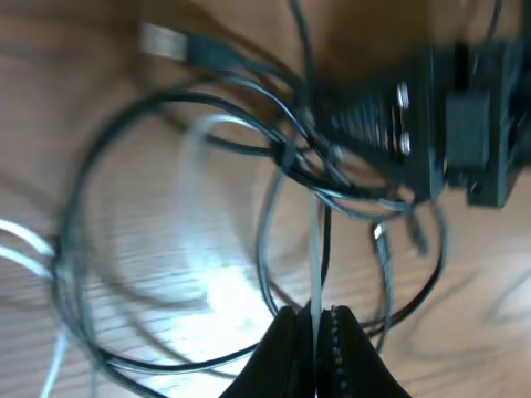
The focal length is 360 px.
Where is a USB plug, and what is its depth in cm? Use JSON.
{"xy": [164, 41], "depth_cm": 19.3}
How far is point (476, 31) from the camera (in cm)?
27.9
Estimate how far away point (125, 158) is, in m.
0.19
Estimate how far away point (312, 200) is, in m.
0.24
